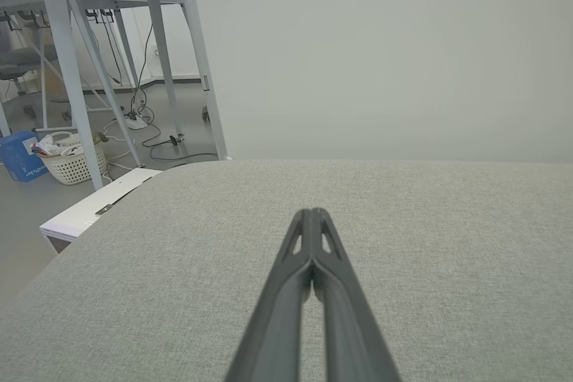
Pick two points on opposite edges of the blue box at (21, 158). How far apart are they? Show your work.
True size ≈ 22.8 cm
Edges: (12, 134), (30, 180)
Size in the image = √((30 - 12)² + (180 - 134)²) = 49 px
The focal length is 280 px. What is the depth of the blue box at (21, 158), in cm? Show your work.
Depth = focal length × true size / size in the image = 280 × 22.8 / 49 = 130.3 cm
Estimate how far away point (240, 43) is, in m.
0.622
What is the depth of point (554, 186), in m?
0.365
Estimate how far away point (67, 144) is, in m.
1.247
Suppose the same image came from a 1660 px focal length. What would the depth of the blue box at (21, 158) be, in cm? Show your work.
Depth = focal length × true size / size in the image = 1660 × 22.8 / 49 = 772.4 cm
